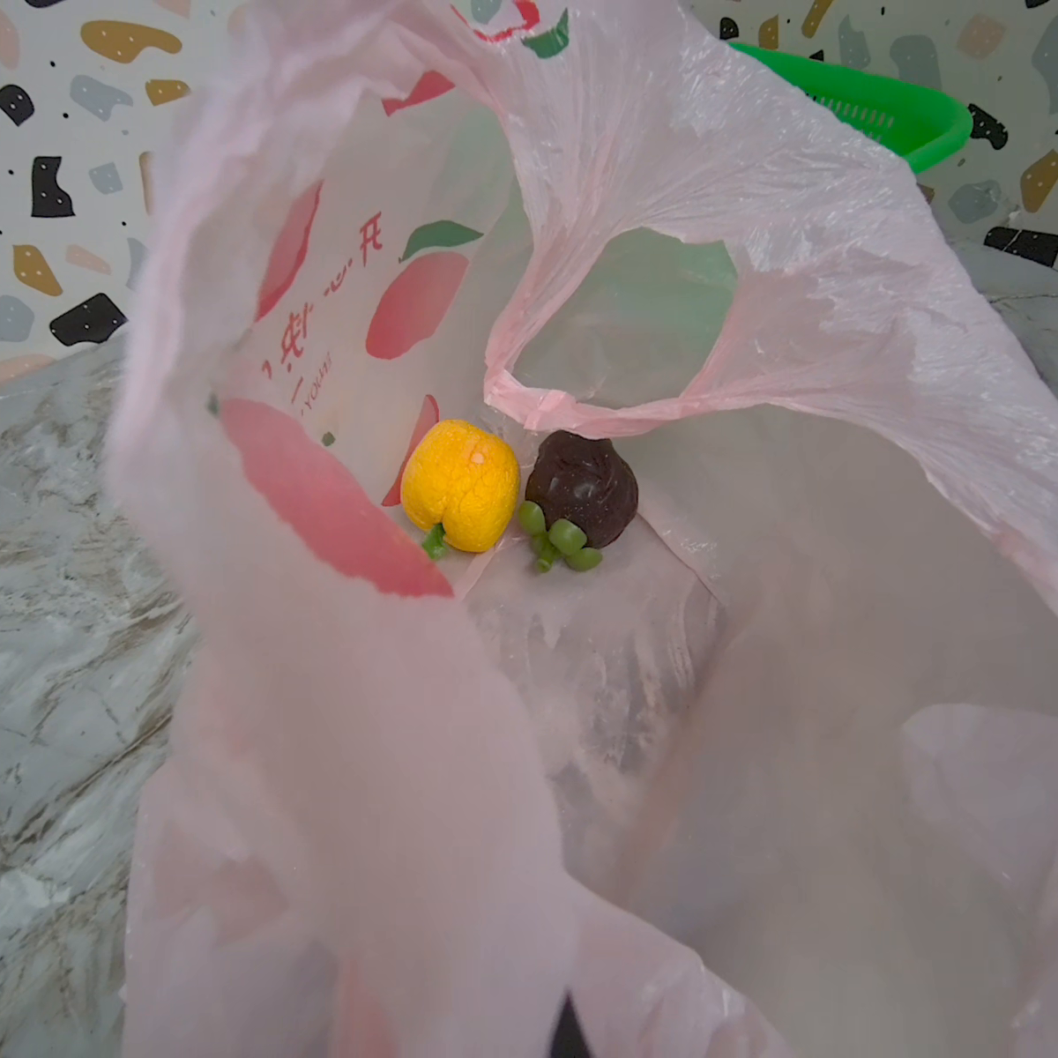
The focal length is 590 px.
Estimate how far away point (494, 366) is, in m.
0.242
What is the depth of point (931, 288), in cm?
16.3
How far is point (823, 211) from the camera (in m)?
0.177
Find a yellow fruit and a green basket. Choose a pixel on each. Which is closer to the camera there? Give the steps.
Yellow fruit: at (465, 468), depth: about 29.7 cm
Green basket: at (911, 119), depth: about 42.8 cm
Compare the depths: 29.7 < 42.8
Answer: yellow fruit
